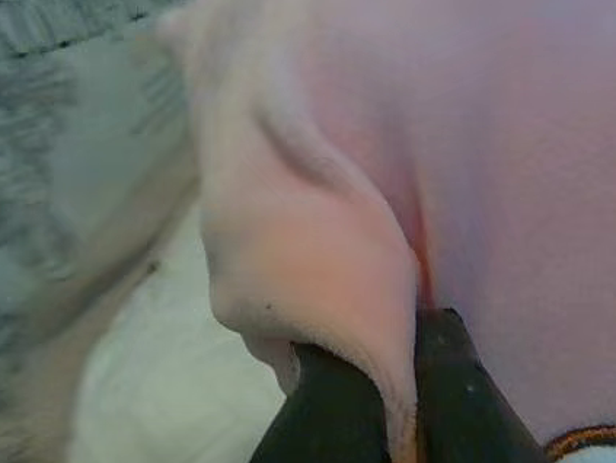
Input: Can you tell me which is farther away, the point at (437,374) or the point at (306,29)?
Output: the point at (306,29)
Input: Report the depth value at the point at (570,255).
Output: 99 millimetres
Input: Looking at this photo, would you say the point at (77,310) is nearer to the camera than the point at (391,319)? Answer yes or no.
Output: no
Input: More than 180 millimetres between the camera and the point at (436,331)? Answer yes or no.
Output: no
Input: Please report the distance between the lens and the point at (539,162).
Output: 104 millimetres
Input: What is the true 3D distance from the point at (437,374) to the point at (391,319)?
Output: 9 millimetres
